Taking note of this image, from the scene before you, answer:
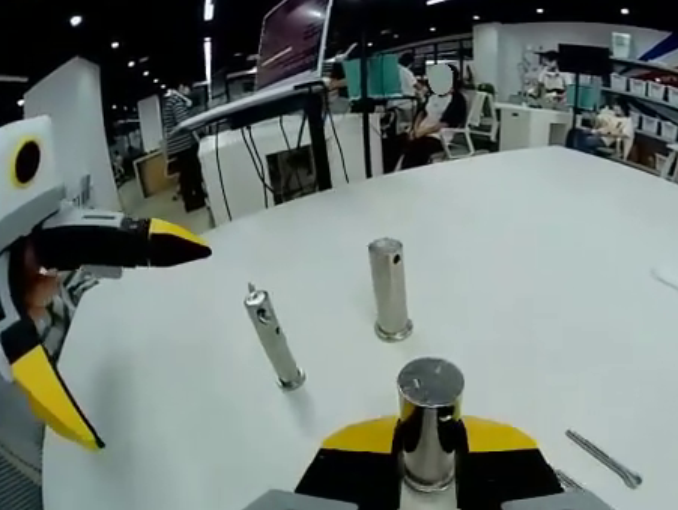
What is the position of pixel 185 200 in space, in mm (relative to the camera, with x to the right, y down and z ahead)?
(-1725, -606, 3218)

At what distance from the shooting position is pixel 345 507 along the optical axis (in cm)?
5.2

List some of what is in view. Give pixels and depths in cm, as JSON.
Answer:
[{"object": "loose cotter pin", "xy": [603, 459], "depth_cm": 9.0}]

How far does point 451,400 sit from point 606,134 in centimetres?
411.0

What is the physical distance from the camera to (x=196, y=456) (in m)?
0.14

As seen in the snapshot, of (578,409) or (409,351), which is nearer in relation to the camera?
(578,409)

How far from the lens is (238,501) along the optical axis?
0.386 ft

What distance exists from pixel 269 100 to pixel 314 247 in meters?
0.27

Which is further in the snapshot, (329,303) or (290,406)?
(329,303)

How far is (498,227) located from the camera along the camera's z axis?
322mm

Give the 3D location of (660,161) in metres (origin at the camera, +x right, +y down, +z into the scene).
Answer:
(4.082, -1.402, 2.437)

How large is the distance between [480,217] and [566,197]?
0.580 ft

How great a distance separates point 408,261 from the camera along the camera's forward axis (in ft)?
0.94

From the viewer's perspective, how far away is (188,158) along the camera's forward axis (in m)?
3.03

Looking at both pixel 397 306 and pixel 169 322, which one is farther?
pixel 169 322

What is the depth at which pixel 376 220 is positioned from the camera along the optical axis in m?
0.38

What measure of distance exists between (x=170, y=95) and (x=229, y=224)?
9.754ft

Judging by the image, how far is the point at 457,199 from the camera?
41.1 cm
